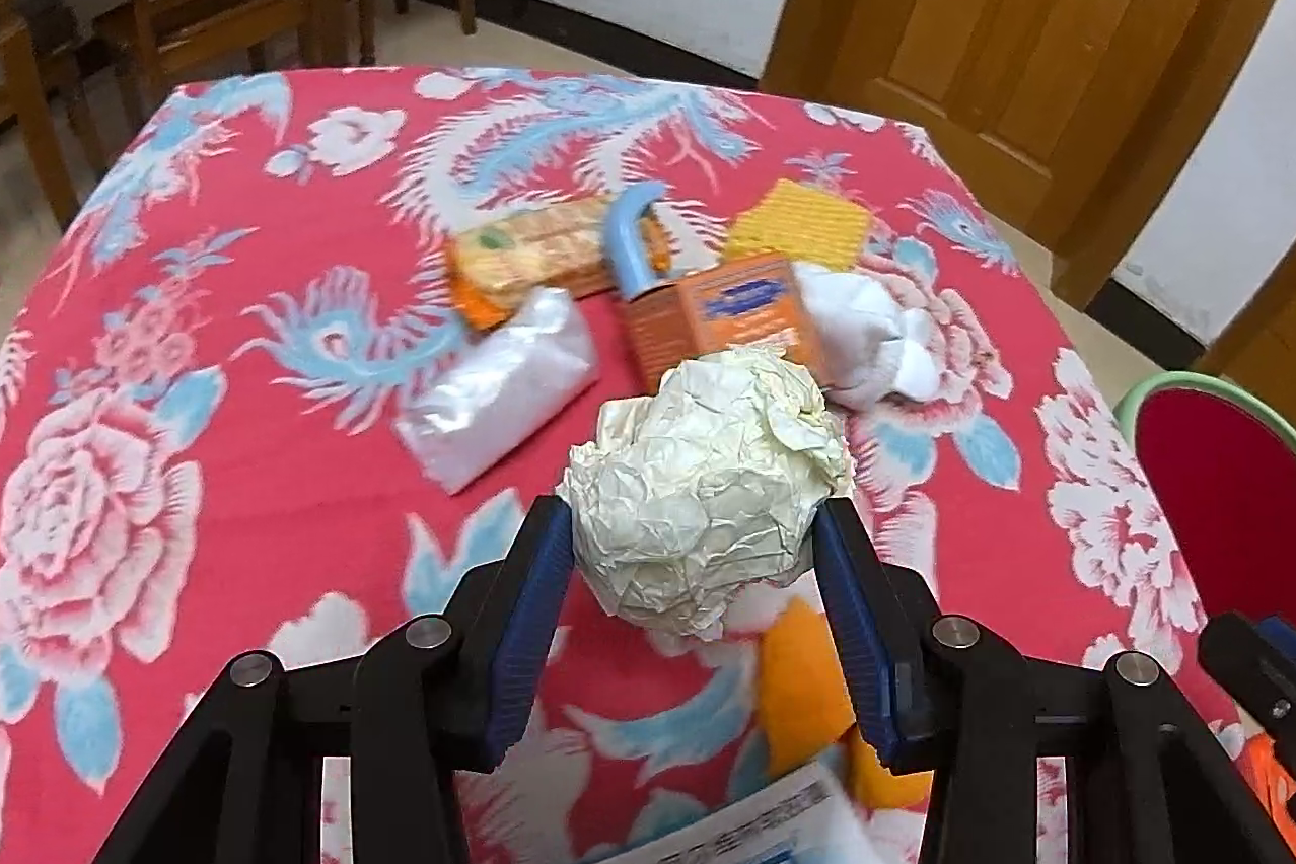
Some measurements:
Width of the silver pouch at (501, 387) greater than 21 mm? yes
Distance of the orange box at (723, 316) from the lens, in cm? 19
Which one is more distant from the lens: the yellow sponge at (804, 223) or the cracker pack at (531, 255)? yellow sponge
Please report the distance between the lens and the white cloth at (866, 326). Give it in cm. 20
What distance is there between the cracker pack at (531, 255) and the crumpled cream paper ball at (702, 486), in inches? 6
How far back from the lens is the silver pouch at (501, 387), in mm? 186
